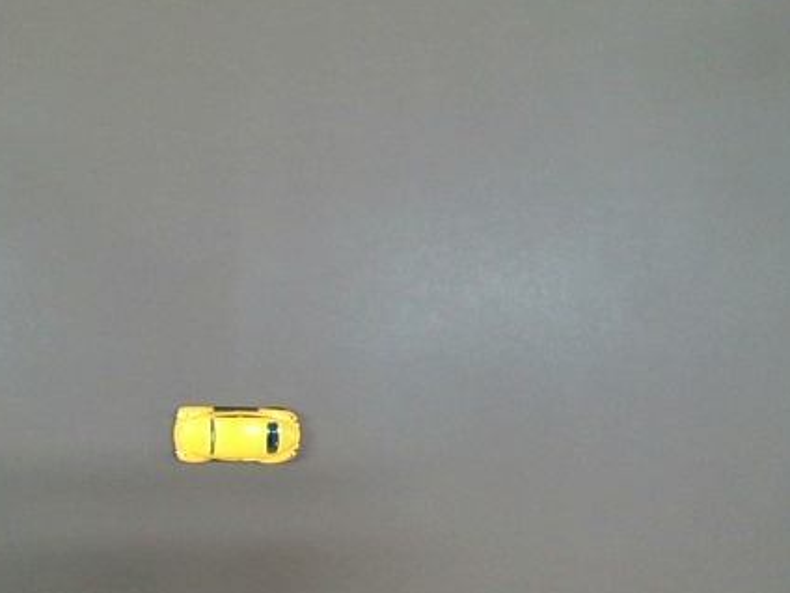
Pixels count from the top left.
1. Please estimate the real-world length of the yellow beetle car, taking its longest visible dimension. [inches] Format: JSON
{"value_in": 4.0}
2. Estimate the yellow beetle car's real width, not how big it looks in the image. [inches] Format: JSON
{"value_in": 1.8}
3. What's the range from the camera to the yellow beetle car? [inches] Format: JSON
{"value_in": 23.0}
